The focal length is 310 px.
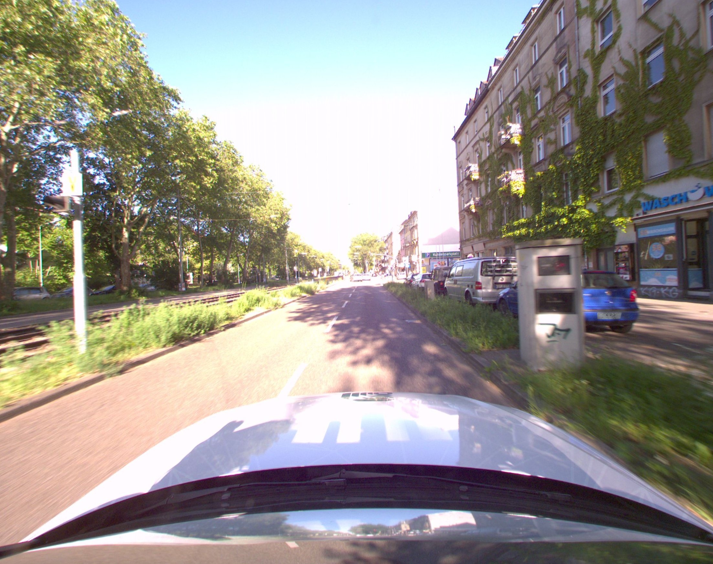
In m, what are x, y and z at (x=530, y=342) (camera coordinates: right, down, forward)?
(2.40, 0.81, 4.29)

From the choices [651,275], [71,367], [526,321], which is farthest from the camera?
[651,275]

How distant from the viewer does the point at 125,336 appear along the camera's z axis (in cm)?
630

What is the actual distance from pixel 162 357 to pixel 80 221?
3334cm

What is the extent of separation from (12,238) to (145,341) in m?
27.2

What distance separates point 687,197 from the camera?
1141 centimetres

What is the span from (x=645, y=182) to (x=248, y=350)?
17.0 meters

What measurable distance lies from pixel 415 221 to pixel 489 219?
38.9 meters

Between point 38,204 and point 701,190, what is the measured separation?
44228 millimetres

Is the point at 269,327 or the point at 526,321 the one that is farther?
the point at 269,327

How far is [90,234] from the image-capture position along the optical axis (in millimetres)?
35755

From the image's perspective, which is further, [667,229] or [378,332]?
[667,229]

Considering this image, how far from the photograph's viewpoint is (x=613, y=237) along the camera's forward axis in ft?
48.9

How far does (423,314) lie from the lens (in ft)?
34.9

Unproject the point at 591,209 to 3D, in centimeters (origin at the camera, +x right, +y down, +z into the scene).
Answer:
(1251, -378, 1629)

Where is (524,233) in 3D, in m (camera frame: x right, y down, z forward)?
(12.27, -3.49, 22.63)

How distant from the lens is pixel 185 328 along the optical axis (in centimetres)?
711

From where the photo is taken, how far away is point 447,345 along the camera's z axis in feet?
22.0

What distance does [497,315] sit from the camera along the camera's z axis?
706 centimetres

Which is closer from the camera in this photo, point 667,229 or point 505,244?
point 667,229

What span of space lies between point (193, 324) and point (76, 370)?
2657 millimetres

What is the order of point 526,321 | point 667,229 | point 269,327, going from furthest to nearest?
point 667,229, point 269,327, point 526,321

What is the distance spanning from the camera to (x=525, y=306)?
14.4 feet
